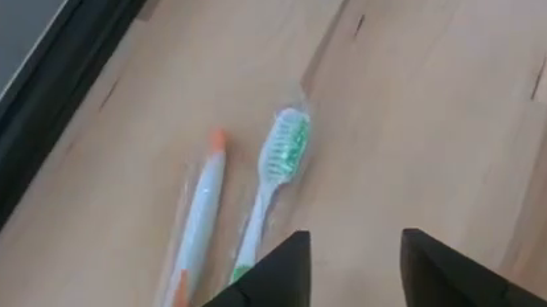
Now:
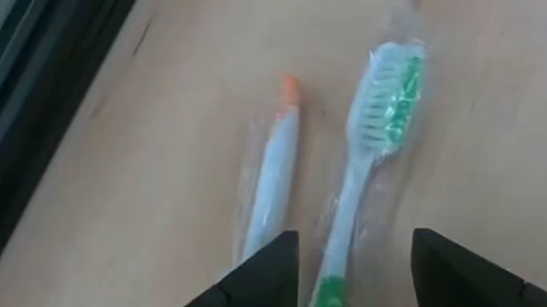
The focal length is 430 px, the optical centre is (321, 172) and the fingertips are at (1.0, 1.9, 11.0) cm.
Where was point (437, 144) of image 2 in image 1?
[318, 177]
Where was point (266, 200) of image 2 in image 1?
[198, 215]
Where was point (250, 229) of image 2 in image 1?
[186, 234]
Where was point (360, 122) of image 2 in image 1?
[266, 161]
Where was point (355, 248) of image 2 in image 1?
[261, 245]
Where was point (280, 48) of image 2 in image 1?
[212, 108]
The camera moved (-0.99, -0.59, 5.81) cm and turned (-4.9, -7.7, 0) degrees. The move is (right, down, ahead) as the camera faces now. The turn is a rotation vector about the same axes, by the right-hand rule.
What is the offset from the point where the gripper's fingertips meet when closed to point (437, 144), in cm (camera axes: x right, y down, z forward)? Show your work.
Same point in image 1: (318, 177)
Lens distortion: small
Without the rotation = (318, 177) rotated by (4.9, 7.7, 0) degrees = (376, 140)
Disparity in x = 376 − 437 = -61 px
Pixels from centre = 376 − 321 = 55 px
Depth = (focal length × move right − pixels from centre × move ahead) / disparity = (430 × (-0.99) − 55 × 5.81) / (-61) = (-425.7 − 319.55) / (-61) = -745.25 / (-61) = 12.2 cm
Right of the camera = (x − centre x) × depth / focal length = (437 − 321) × 12.2 / 430 = 3.3 cm
Down from the camera = (y − centre y) × depth / focal length = (144 − 172) × 12.2 / 430 = -0.8 cm
From the fingertips = (right, down, depth) − fingertips = (3.3, -0.8, 12.2) − (1.0, 1.9, 11.0) = (2.3, -2.7, 1.2) cm
Between the fingers? no
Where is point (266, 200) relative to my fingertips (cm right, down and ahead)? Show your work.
Same point in image 1: (198, 215)
Lens distortion: small
Without the rotation = (198, 215) rotated by (4.9, 7.7, 0) degrees = (259, 177)
Disparity in y = 177 − 200 = -23 px
Pixels from centre = 177 − 172 = 5 px
Depth = (focal length × move down − pixels from centre × move ahead) / disparity = (430 × (-0.59) − 5 × 5.81) / (-23) = (-253.7 − 29.05) / (-23) = -282.75 / (-23) = 12.3 cm
Right of the camera = (x − centre x) × depth / focal length = (266 − 321) × 12.3 / 430 = -1.6 cm
Down from the camera = (y − centre y) × depth / focal length = (200 − 172) × 12.3 / 430 = 0.8 cm
From the fingertips = (right, down, depth) − fingertips = (-1.6, 0.8, 12.3) − (1.0, 1.9, 11.0) = (-2.6, -1.1, 1.3) cm
Between the fingers? no
